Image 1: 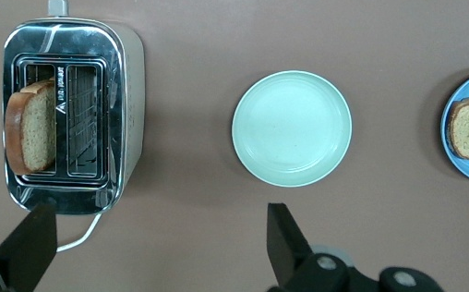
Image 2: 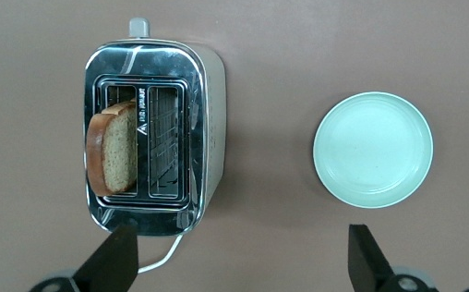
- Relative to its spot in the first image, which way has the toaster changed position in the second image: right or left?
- right
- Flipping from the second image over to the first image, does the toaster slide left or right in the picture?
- left
